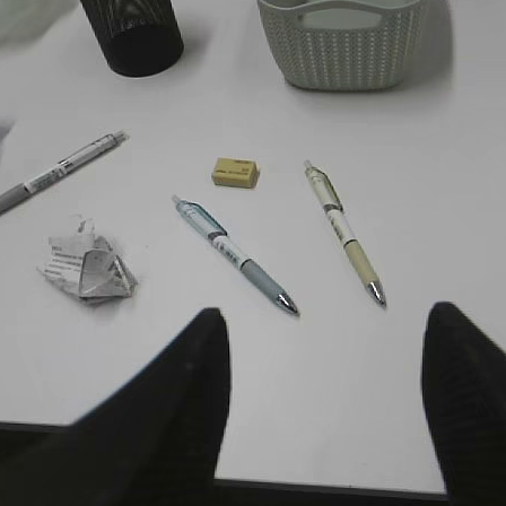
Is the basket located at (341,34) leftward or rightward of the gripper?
I'm going with right.
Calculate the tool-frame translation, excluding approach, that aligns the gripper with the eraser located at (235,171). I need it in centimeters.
The in-plane displacement from the gripper axis to the eraser located at (235,171) amounts to 6.8 cm to the left and 6.5 cm down.
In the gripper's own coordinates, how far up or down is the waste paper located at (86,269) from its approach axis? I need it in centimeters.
Move the gripper 10.3 cm down.
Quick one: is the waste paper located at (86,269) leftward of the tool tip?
yes
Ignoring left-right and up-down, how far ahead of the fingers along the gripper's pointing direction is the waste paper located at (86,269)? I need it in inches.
Still 9.2 in.
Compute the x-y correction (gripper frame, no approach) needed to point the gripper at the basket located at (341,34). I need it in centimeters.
The gripper should go 1.8 cm to the right and 3.4 cm up.
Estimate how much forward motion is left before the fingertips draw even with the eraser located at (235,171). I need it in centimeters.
That'd be 32.8 cm.
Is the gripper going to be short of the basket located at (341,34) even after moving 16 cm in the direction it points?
yes
